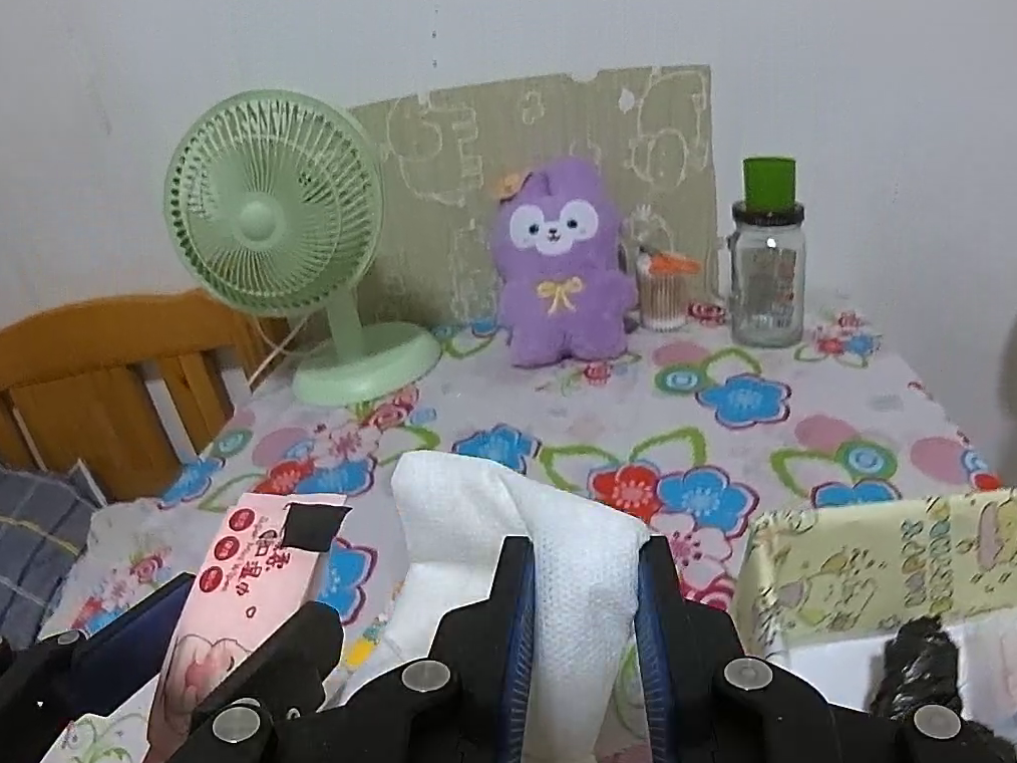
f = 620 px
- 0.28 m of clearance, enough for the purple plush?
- yes
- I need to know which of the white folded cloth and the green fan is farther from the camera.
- the green fan
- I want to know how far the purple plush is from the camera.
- about 0.605 m
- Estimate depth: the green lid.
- about 0.544 m
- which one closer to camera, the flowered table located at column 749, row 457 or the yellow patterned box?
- the yellow patterned box
